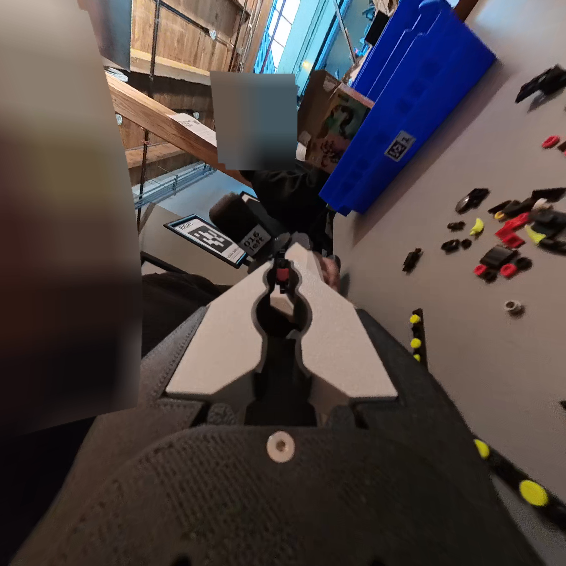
Where along the depth axis is the spot at pixel 350,47, counting from the camera, in cm?
=> The spot at pixel 350,47 sits about 180.2 centimetres away.
Where along the depth axis is the spot at pixel 314,113, counting from the camera, in cm?
=> The spot at pixel 314,113 sits about 50.2 centimetres away.
Where along the depth axis is the spot at pixel 216,57, counting from the camera, in cm?
=> The spot at pixel 216,57 sits about 468.4 centimetres away.
Where along the depth axis is the spot at pixel 204,424, counting from the camera, in cm?
=> The spot at pixel 204,424 sits about 6.0 centimetres away.
Where along the depth axis is the spot at pixel 348,232, counting from the camera, in cm?
=> The spot at pixel 348,232 sits about 53.9 centimetres away.
Where along the depth axis is the spot at pixel 451,39, counting from the camera, in cm?
=> The spot at pixel 451,39 sits about 29.3 centimetres away.
How far does the spot at pixel 450,387 lie from the point of view of this shot, in cm?
=> About 15.9 centimetres.
